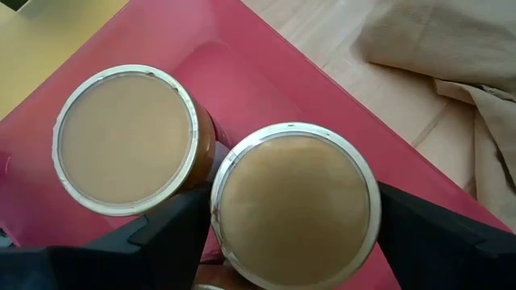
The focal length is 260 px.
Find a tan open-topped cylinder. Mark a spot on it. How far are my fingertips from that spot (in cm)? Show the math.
Where the fingertips would meet: pixel (284, 193), depth ≈ 11.0 cm
Tan open-topped cylinder: pixel (296, 194), depth ≈ 8.3 cm
Ahead = object depth − fingertip depth = 8.3 − 11.0 = -2.7 cm
Right of the fingertips ≈ 0.1 cm
Down from the fingertips ≈ -0.4 cm
Total distance = √(ahead² + right² + down²) = √((-2.7)² + 0.1² + (-0.4)²) = 2.7 cm
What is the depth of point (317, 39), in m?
0.219
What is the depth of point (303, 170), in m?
0.083
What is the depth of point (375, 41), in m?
0.199
